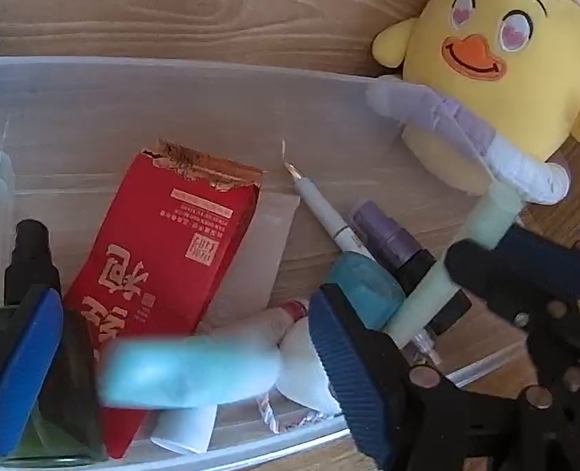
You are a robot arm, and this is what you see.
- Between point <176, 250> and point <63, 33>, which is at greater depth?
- Looks like point <63, 33>.
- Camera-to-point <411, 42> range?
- It's about 30.3 centimeters away.
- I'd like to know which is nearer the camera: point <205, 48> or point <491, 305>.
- That's point <491, 305>.
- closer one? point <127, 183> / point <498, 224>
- Should be point <498, 224>.
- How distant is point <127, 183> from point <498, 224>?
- Close to 15.0 centimeters.
